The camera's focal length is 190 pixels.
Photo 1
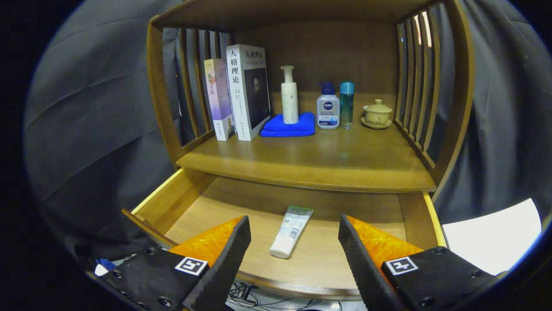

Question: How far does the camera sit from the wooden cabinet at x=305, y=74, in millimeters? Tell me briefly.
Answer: Roughly 516 millimetres.

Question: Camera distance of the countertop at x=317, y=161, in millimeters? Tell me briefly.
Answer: Looks like 342 millimetres.

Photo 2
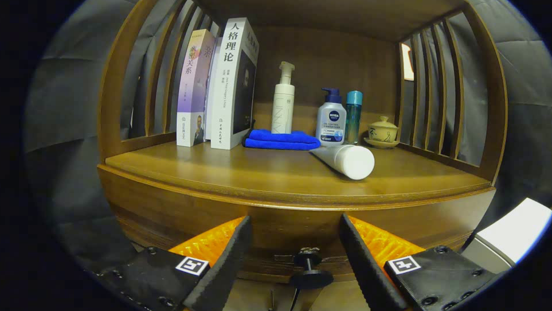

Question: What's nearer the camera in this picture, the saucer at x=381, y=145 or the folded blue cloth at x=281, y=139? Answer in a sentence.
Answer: The folded blue cloth is nearer the lens.

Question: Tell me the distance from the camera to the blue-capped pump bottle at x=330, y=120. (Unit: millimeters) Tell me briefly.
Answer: Looks like 362 millimetres.

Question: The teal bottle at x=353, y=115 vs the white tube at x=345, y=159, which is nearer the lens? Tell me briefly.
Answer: Should be the white tube.

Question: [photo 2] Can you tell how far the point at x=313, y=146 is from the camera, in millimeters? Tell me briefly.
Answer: Roughly 326 millimetres from the viewpoint.

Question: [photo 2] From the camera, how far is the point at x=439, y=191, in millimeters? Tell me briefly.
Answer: About 138 millimetres from the camera.

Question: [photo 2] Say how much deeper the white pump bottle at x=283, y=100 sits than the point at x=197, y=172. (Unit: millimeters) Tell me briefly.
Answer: 183 millimetres more distance.

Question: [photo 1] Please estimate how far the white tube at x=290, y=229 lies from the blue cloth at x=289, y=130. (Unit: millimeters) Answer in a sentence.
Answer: My estimate is 267 millimetres.

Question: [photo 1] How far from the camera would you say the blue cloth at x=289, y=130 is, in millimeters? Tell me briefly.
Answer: Roughly 458 millimetres from the viewpoint.

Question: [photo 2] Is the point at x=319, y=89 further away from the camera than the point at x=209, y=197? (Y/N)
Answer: Y

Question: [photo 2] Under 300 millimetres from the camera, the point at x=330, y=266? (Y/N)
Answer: Y

